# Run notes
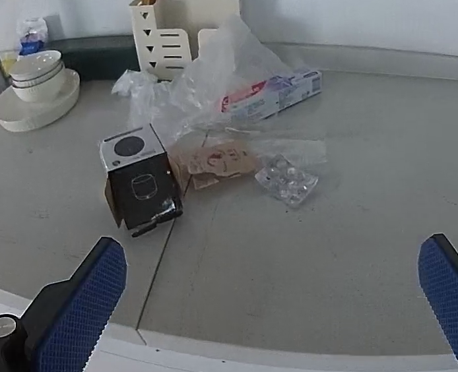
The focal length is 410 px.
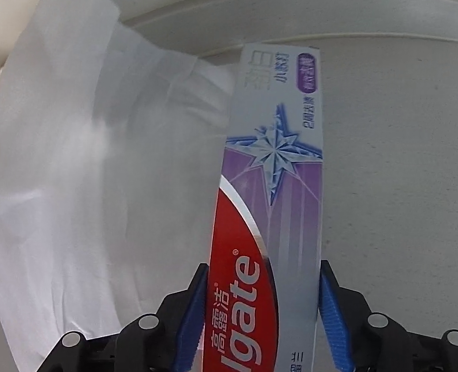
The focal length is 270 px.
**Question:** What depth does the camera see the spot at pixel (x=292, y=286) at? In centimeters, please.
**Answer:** Approximately 9.8 cm

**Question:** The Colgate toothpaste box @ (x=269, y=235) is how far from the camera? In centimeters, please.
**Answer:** Approximately 10.6 cm

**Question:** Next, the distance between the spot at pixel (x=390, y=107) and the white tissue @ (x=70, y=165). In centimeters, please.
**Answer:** Approximately 24.4 cm

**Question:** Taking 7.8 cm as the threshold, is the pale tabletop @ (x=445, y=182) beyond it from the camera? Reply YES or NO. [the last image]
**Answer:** YES

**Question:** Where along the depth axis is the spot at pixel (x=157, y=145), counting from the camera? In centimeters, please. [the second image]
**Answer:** Approximately 18.2 cm

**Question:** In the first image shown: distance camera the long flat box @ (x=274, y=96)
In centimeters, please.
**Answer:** Approximately 67.6 cm

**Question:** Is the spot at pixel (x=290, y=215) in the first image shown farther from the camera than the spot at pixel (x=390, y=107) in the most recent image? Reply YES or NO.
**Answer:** YES

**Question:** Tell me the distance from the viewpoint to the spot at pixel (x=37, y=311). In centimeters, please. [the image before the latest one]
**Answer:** Approximately 8.5 cm

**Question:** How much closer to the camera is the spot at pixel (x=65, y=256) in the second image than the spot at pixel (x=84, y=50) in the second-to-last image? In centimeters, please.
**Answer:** 63.1 cm

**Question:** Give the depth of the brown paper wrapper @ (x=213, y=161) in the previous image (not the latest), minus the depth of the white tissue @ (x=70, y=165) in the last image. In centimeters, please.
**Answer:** 39.4 cm

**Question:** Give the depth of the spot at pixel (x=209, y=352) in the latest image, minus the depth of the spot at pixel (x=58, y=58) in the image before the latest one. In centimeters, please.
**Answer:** -65.3 cm

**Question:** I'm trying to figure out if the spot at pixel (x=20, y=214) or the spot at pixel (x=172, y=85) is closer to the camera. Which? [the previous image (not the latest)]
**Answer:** The spot at pixel (x=20, y=214)

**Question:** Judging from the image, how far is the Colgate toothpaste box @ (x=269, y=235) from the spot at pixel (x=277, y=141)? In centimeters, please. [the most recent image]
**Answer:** Approximately 4.3 cm

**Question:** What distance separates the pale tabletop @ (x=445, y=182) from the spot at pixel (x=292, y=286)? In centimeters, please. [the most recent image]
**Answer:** Approximately 12.9 cm

